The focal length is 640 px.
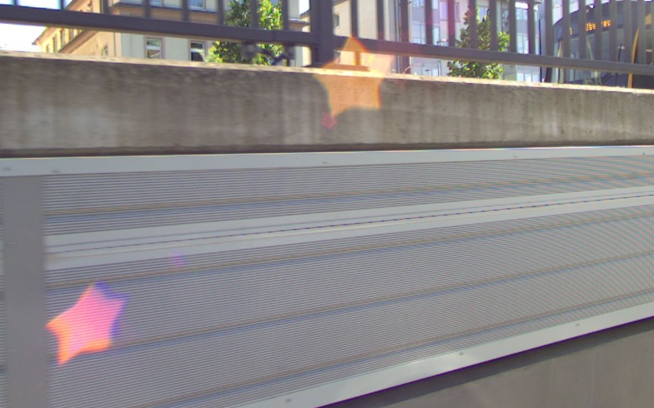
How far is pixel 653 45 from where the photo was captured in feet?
11.7

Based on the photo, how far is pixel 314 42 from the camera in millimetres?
2211

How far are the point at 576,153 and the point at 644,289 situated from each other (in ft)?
2.54

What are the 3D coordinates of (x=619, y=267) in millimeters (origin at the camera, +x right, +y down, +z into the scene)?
(1276, 265, 3007)

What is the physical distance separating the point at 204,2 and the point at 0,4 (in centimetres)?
61

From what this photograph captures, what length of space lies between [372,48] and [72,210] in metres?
1.31

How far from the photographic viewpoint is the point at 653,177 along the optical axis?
3182 millimetres

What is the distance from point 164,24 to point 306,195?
2.19 ft

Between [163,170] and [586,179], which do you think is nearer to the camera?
[163,170]

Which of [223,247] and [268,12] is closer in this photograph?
[223,247]

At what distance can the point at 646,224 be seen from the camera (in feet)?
10.3

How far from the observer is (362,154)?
2108 mm

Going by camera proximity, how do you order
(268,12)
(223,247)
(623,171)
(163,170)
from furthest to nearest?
(623,171) > (268,12) > (223,247) > (163,170)

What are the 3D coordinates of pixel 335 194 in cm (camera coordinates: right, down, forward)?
(2, -3, 205)

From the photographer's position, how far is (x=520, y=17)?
9.49 ft

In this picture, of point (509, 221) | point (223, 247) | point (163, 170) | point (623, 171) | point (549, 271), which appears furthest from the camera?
point (623, 171)

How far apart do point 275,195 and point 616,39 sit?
233cm

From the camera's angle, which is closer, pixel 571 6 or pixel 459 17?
pixel 459 17

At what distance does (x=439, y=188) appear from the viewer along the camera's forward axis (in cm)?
233

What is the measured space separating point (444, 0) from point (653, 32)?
1.55 metres

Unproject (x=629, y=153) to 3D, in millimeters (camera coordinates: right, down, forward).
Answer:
(1339, -220, 3043)

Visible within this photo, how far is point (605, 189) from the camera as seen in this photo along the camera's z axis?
293cm

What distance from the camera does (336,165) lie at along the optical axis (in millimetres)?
2040
